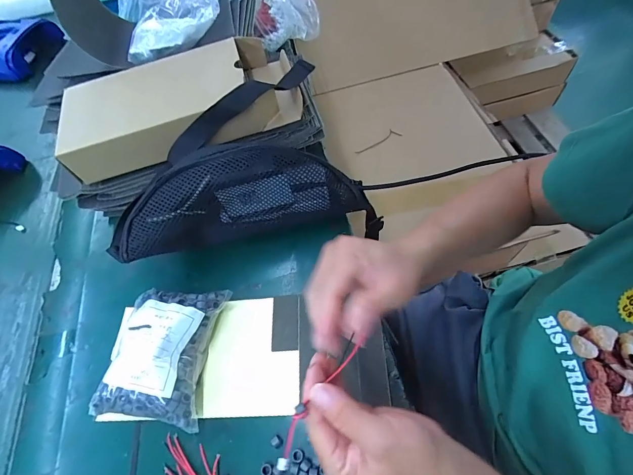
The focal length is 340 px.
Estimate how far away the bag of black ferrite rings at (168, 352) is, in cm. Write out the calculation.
Endpoints: (94, 419), (230, 292)
True size ≈ 19.7 cm
Apparent size = √((230 - 94)² + (419 - 292)²) = 186 px
Distance = focal length · true size / apparent size = 340 · 19.7 / 186 = 36.0 cm
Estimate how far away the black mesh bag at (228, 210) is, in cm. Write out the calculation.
Endpoints: (109, 246), (382, 221)
True size ≈ 31.8 cm
Apparent size = √((382 - 109)² + (246 - 221)²) = 274 px
Distance = focal length · true size / apparent size = 340 · 31.8 / 274 = 39.5 cm
